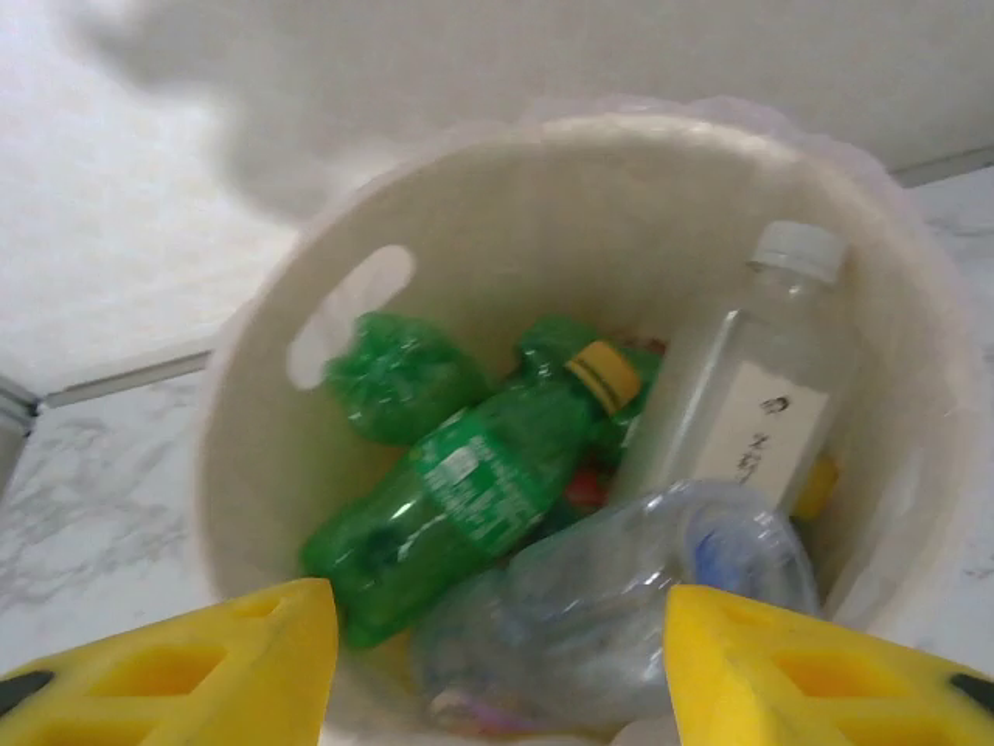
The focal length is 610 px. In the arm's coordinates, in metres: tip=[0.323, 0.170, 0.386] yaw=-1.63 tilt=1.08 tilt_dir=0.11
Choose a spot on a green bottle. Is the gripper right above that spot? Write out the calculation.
Green bottle: at (451, 498)
Where the gripper would land: (603, 702)
Gap right in the picture ≈ -0.056 m
Gap up in the picture ≈ 0.075 m
Picture right, in the arm's axes = (cos(yaw), sin(yaw)) = (cos(-1.63), sin(-1.63)) = (-0.059, -0.998)
Picture up, in the arm's axes = (-sin(yaw), cos(yaw)) = (0.998, -0.059)
Move = gap right × picture right + gap up × picture up = -0.056 × (-0.059, -0.998) + 0.075 × (0.998, -0.059) = (0.078, 0.051) m
Target = tip + move = (0.323, 0.170) + (0.078, 0.051) = (0.401, 0.221) m
Distance to move = √(0.078² + 0.051²) = 0.093 m
Lined up (within 0.02 m)? 0.093 ≥ 0.02, so no
